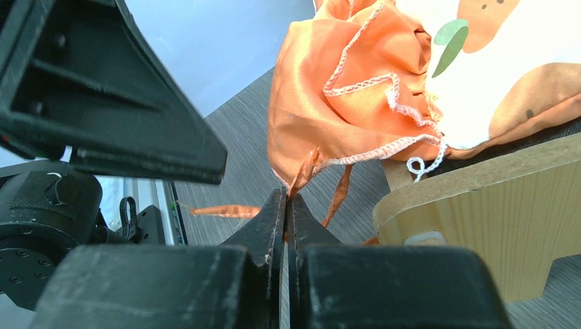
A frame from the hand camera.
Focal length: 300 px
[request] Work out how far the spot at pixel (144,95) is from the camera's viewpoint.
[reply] The depth is 12.7 cm.
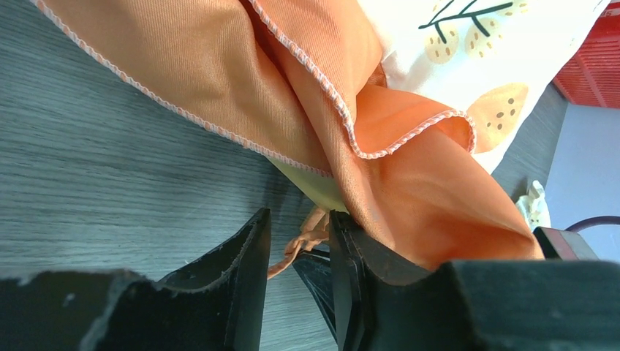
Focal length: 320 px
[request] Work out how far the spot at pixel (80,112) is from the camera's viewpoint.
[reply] The depth is 14.5 cm.
